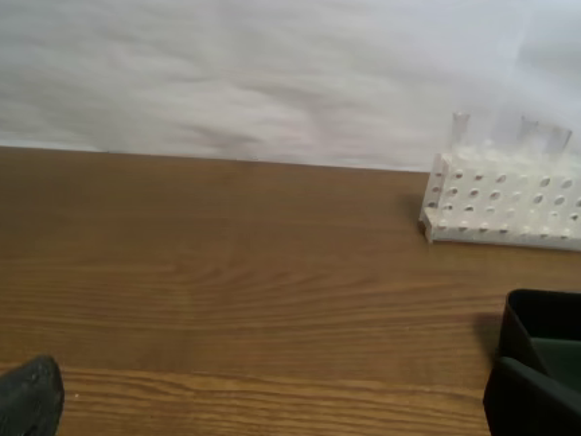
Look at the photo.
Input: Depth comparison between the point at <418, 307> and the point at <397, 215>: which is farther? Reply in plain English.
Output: It's the point at <397, 215>.
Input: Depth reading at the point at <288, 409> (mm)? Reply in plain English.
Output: 286mm or so.
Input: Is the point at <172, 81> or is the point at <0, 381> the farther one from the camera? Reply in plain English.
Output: The point at <172, 81> is further.
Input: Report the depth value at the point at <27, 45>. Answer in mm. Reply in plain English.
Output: Somewhere near 549mm.
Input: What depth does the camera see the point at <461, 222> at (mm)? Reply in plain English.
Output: That's 480mm.
